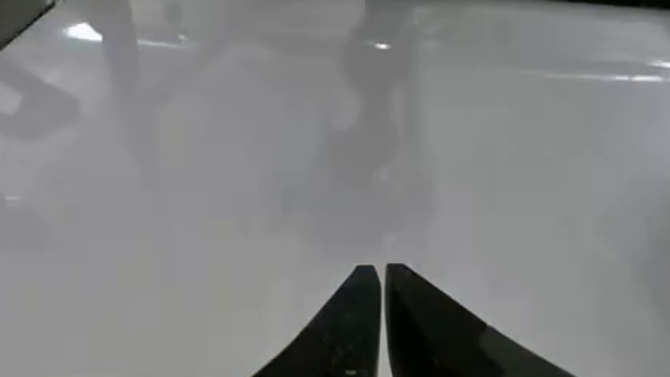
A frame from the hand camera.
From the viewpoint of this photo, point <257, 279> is 26.3 cm away.
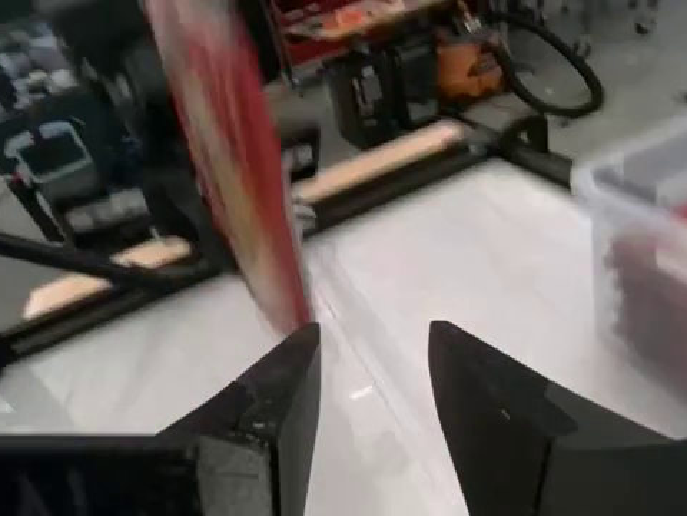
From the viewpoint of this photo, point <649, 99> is 233.0 cm away.
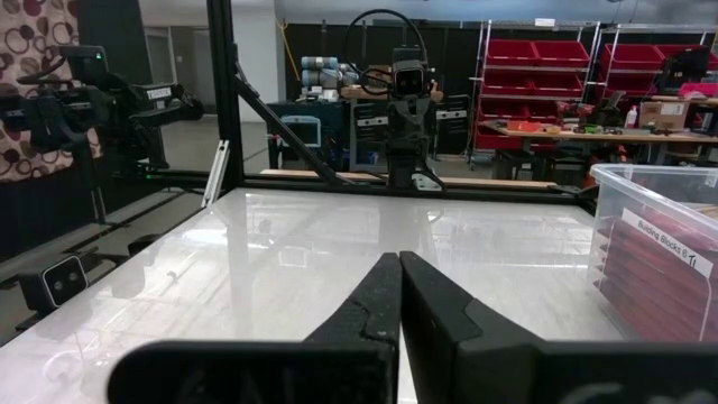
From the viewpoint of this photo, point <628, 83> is 381.4 cm away.
